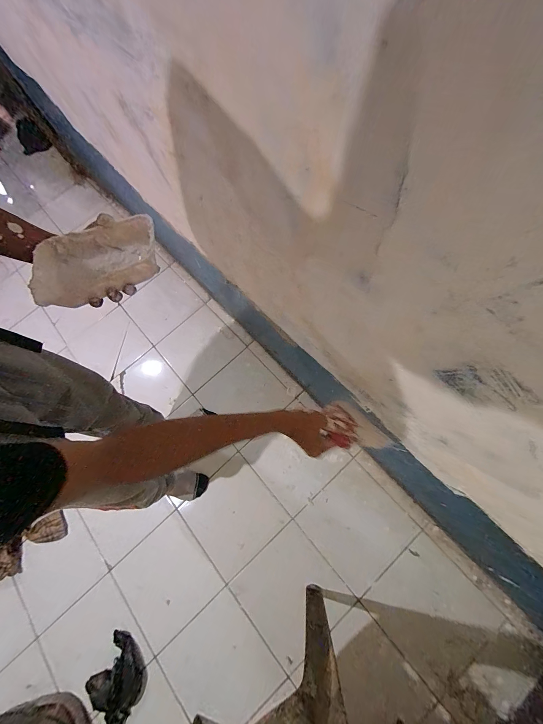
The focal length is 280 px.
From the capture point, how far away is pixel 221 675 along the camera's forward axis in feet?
2.888

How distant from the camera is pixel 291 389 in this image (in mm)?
1144

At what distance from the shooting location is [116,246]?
17.16 inches

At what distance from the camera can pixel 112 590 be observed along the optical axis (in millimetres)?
1015

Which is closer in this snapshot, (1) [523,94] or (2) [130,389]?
(1) [523,94]

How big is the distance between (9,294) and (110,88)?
1.212 metres

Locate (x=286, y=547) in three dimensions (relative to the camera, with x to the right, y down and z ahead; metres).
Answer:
(0.052, 0.655, 0.992)

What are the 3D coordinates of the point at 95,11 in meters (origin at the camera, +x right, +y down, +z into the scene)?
(-0.221, -0.441, 0.354)

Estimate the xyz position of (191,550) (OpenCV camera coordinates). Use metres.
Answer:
(-0.299, 0.700, 1.045)

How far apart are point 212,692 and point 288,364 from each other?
1.086m

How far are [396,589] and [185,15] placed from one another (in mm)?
1318

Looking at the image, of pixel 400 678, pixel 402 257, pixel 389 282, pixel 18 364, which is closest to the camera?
pixel 402 257

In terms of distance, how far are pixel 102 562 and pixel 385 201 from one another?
1.389 meters

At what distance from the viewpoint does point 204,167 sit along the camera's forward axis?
1.343 ft

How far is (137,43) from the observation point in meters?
0.329

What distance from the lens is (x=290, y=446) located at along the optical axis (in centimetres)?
110.4

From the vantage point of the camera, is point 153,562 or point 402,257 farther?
point 153,562

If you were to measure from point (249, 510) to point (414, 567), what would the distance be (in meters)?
0.577

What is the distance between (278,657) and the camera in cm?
88.2

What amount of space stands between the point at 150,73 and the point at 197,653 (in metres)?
1.431

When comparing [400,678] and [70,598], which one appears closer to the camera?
[400,678]

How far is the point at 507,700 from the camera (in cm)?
79.9

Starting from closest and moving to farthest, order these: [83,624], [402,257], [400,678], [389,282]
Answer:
[402,257] → [389,282] → [400,678] → [83,624]
